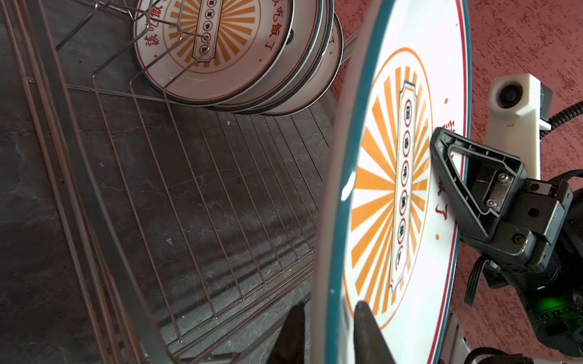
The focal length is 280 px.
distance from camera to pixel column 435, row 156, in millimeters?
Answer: 171
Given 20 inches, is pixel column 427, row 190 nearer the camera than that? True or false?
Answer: true
